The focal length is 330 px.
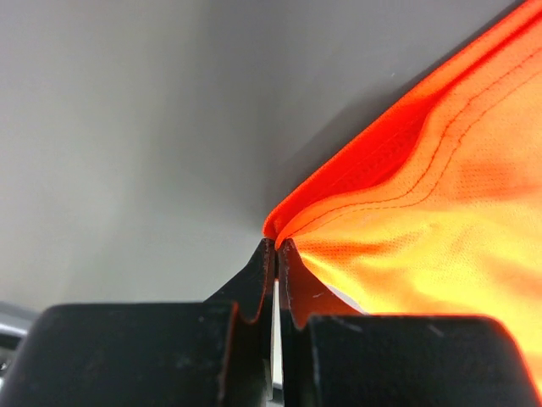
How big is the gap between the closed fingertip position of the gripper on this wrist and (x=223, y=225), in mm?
30

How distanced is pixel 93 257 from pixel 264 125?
0.430ft

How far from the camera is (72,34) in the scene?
10.6cm

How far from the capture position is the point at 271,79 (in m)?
0.111

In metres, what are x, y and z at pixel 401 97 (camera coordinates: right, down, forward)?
(0.042, -0.036, 0.110)

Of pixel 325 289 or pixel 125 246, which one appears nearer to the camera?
pixel 325 289

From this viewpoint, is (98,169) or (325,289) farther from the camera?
(98,169)

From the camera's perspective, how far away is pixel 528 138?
11.3cm

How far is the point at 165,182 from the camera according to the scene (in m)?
0.145

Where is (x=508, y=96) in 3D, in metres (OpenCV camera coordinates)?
(0.075, -0.035, 0.106)

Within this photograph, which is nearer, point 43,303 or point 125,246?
point 125,246

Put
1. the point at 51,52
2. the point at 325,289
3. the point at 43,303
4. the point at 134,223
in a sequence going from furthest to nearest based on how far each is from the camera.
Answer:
the point at 43,303 > the point at 134,223 > the point at 51,52 > the point at 325,289

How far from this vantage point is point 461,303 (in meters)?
0.166

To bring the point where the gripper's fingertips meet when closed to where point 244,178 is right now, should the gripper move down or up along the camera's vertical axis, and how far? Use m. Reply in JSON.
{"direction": "up", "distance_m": 0.030}

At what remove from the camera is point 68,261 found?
0.191 metres

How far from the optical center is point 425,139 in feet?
0.385

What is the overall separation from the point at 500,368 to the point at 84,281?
22.6cm

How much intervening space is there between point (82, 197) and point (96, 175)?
1.8 centimetres

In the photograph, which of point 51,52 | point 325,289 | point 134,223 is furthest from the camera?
point 134,223

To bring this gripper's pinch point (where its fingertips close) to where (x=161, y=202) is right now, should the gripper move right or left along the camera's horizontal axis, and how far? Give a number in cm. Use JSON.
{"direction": "left", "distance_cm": 5.4}

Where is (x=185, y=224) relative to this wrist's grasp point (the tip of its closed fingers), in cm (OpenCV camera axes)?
(-4.5, -0.9, 1.3)

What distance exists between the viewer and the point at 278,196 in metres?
0.145

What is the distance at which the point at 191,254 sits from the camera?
0.178 metres

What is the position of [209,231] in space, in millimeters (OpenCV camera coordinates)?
(-33, 14, 164)

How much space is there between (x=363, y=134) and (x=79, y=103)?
10.6 centimetres

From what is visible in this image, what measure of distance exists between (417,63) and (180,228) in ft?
0.405

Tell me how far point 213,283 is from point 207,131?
101mm
